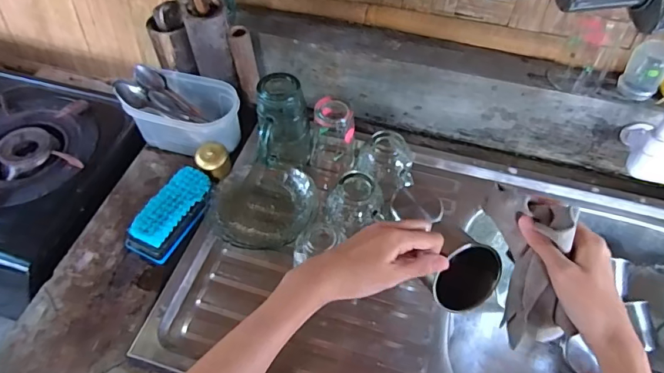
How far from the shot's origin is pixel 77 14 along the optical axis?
2.665 ft

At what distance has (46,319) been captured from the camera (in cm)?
53.8

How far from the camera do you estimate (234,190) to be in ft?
2.067

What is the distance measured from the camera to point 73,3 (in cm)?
79.9

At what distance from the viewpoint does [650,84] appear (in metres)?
0.577

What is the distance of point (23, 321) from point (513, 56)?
721 millimetres

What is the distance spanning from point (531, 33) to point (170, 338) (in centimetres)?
61.3

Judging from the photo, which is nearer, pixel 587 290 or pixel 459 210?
pixel 587 290

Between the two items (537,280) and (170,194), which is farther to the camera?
(170,194)

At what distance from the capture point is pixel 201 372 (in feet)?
1.165

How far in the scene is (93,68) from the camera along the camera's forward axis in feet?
2.958

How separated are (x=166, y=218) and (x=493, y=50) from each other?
50.8cm

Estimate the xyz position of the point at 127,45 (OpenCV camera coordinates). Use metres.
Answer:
(-0.377, -0.260, 0.835)

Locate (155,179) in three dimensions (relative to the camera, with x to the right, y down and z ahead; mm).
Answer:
(-257, -10, 659)

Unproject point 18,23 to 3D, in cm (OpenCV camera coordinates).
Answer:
(-60.2, -31.3, 87.0)

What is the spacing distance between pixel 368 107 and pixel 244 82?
7.63 inches

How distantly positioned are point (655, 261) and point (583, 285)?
413mm

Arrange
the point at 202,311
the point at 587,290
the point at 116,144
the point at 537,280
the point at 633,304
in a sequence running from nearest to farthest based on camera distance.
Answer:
the point at 587,290, the point at 537,280, the point at 202,311, the point at 633,304, the point at 116,144

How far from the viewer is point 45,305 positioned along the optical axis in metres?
0.548

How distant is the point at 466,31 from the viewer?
0.650 metres

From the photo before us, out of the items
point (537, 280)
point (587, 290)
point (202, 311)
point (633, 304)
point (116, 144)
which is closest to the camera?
point (587, 290)

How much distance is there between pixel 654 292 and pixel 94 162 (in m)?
0.853

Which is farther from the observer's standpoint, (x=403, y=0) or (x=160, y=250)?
(x=403, y=0)
